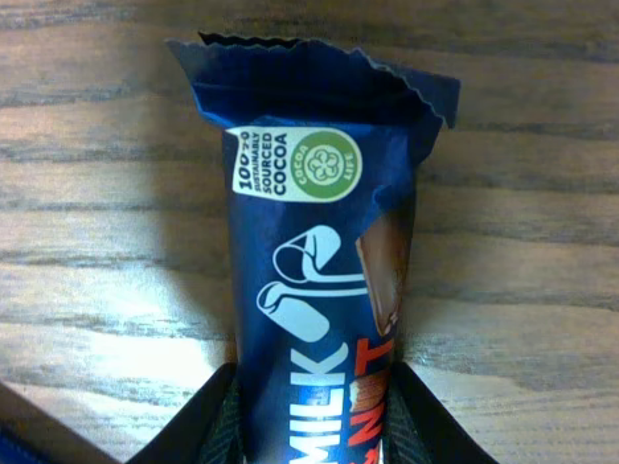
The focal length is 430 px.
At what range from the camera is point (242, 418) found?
0.278 feet

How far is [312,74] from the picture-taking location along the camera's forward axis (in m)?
0.06

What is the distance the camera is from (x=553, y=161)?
0.08 metres

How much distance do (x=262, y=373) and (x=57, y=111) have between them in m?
0.06

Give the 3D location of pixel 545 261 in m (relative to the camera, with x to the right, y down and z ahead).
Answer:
(0.047, 0.006, 0.085)

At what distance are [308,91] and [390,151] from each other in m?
0.01

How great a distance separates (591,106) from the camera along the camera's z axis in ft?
0.24

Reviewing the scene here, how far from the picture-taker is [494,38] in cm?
6.9

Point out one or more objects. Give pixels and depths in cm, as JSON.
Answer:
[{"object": "blue chocolate bar", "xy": [314, 312], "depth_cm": 7.0}]

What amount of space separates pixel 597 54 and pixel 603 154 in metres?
0.02

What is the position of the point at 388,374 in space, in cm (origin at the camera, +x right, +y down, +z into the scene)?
(1.5, 2.8, 8.3)

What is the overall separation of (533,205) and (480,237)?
0.036 ft

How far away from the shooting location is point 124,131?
7.5cm

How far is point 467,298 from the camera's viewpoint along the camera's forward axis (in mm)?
88

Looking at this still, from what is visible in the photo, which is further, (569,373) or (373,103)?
(569,373)

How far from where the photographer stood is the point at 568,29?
0.07 meters
